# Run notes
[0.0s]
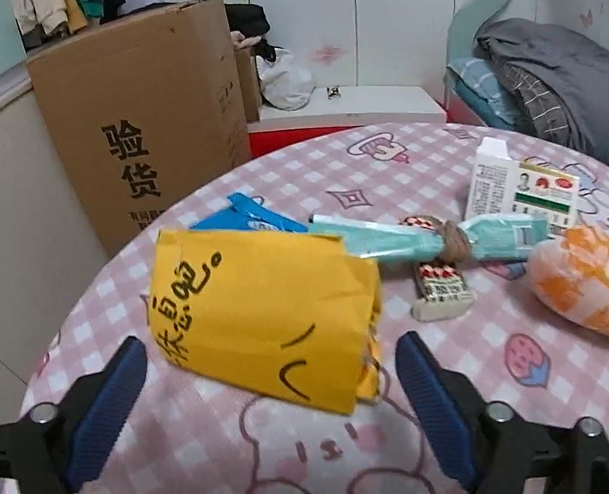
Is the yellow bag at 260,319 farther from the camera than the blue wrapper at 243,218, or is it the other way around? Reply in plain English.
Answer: Seen from the camera, of the yellow bag at 260,319 and the blue wrapper at 243,218 the further one is the blue wrapper.
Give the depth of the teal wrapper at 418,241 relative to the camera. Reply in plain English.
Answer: The distance from the camera to the teal wrapper at 418,241 is 7 inches.
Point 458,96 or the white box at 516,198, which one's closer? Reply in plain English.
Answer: Of the white box at 516,198 and point 458,96, the lower depth value goes to the white box at 516,198.
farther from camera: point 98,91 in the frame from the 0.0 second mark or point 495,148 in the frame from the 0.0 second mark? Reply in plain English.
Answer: Between point 98,91 in the frame from the 0.0 second mark and point 495,148 in the frame from the 0.0 second mark, the one lying at greater depth is point 98,91 in the frame from the 0.0 second mark.
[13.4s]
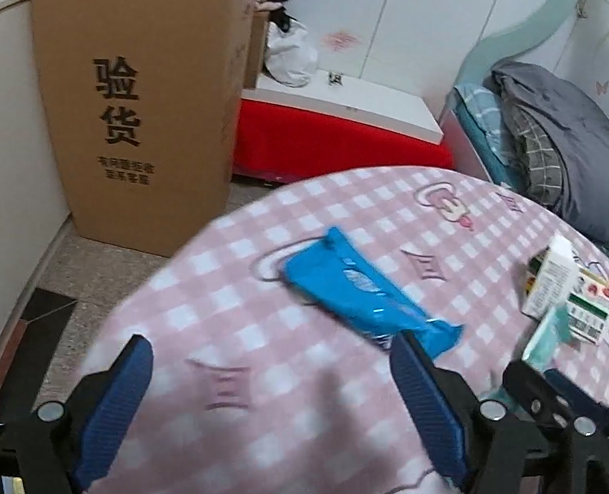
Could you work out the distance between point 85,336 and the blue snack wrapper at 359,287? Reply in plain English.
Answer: From point 85,336 to the blue snack wrapper at 359,287 it is 34 inches.
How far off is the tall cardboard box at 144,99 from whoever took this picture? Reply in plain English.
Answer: The depth of the tall cardboard box at 144,99 is 25 inches.
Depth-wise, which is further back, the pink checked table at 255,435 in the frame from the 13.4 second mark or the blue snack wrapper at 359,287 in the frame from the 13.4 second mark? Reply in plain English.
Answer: Of the pink checked table at 255,435 in the frame from the 13.4 second mark and the blue snack wrapper at 359,287 in the frame from the 13.4 second mark, the one sitting further away is the blue snack wrapper.
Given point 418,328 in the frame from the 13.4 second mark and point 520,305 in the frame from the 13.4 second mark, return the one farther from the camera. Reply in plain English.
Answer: Between point 418,328 in the frame from the 13.4 second mark and point 520,305 in the frame from the 13.4 second mark, the more distant from the lens is point 520,305 in the frame from the 13.4 second mark.
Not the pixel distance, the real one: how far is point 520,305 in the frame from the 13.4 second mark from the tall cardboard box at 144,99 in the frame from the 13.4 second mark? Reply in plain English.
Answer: The segment joining point 520,305 in the frame from the 13.4 second mark and the tall cardboard box at 144,99 in the frame from the 13.4 second mark has a length of 28 inches.
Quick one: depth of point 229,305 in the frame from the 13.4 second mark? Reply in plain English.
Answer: Looking through the camera, point 229,305 in the frame from the 13.4 second mark is about 7 inches away.
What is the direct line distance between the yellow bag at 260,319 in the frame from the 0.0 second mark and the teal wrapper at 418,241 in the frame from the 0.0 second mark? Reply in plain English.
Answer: The actual distance between the yellow bag at 260,319 in the frame from the 0.0 second mark and the teal wrapper at 418,241 in the frame from the 0.0 second mark is close to 4 inches.
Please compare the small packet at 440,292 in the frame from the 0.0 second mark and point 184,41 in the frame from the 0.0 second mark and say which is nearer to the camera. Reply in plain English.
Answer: Of the small packet at 440,292 in the frame from the 0.0 second mark and point 184,41 in the frame from the 0.0 second mark, the shallower in depth is the small packet at 440,292 in the frame from the 0.0 second mark.
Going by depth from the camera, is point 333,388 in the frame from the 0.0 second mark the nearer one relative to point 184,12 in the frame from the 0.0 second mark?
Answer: Yes.
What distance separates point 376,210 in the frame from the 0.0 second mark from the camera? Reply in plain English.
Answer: The camera is separated from point 376,210 in the frame from the 0.0 second mark by 9 inches.
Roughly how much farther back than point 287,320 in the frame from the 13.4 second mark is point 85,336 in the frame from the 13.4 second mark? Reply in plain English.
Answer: The distance from the camera to point 85,336 in the frame from the 13.4 second mark exceeds that to point 287,320 in the frame from the 13.4 second mark by 24 inches.
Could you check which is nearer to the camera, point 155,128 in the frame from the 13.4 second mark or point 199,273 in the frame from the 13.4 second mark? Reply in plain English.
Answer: Comparing point 155,128 in the frame from the 13.4 second mark and point 199,273 in the frame from the 13.4 second mark, the smaller distance from the camera belongs to point 199,273 in the frame from the 13.4 second mark.
